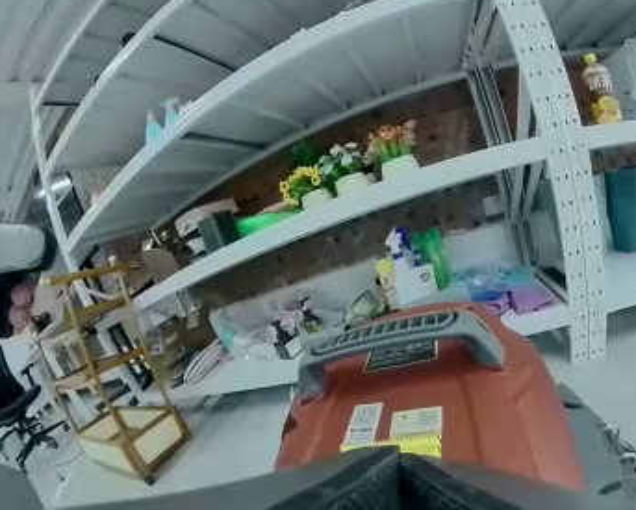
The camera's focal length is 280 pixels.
> How far off is the spot at pixel (572,355) from whoever took this picture?
507 millimetres
> Range to the grey handle at (405,332)?
156 millimetres
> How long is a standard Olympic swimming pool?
A standard Olympic swimming pool is 50 metres long.
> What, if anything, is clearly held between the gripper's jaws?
Nothing clearly visible
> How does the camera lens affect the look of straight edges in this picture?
The wide-angle lens makes straight edges, such as those of the shelves, look curved.
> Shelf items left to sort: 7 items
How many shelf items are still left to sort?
7 items
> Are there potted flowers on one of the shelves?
Yes, there are.
> Would you say the yellow label at (412,433) lies more than 270 millimetres from where the camera is?
No
